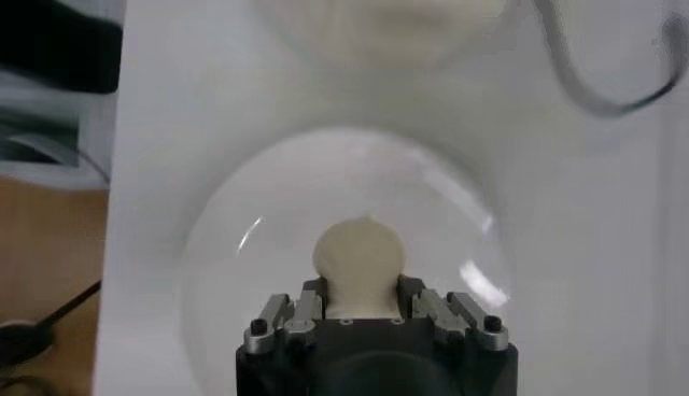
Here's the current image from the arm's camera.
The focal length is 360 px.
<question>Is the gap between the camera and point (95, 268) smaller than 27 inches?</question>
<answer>No.</answer>
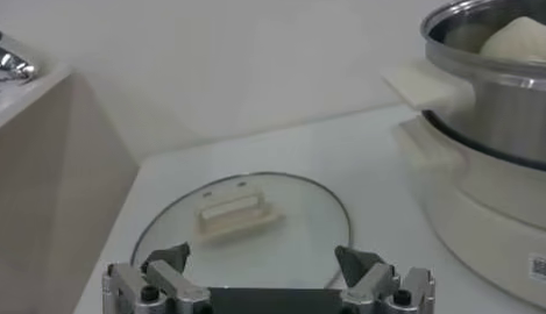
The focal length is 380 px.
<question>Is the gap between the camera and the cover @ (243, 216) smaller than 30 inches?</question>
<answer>Yes.</answer>
